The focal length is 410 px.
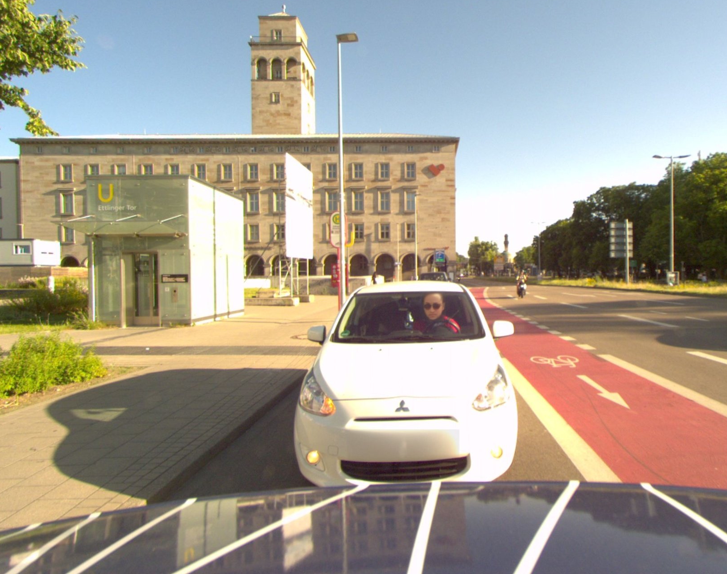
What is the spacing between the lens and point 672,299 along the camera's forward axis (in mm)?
17268

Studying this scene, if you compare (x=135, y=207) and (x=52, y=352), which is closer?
(x=52, y=352)

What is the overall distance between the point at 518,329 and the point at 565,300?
10.7m

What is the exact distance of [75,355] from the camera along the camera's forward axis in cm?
704

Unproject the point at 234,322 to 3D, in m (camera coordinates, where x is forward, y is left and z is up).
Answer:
(14.25, 3.97, -1.14)

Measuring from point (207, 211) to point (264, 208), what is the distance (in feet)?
154

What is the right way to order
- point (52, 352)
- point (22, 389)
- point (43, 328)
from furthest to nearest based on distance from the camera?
point (43, 328), point (52, 352), point (22, 389)

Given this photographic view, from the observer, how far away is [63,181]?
63124mm

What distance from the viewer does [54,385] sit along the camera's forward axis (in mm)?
6267

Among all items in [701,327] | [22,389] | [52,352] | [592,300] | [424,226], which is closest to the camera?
[22,389]

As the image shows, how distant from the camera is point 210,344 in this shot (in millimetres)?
9971

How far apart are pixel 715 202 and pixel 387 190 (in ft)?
144

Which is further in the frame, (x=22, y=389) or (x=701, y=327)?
(x=701, y=327)

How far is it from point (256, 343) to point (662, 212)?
218 ft

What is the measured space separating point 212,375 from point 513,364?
5.02 m

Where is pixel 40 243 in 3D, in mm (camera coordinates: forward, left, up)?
(51996, 34325, 4888)

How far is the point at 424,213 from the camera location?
5509cm

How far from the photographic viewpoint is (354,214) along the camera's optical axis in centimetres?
5674

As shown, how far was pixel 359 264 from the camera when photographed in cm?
6045

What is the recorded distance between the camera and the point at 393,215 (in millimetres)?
55794

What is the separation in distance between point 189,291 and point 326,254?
149 ft

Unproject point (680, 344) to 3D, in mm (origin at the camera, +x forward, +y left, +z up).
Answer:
(7599, -6742, -1238)

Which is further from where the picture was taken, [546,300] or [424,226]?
[424,226]
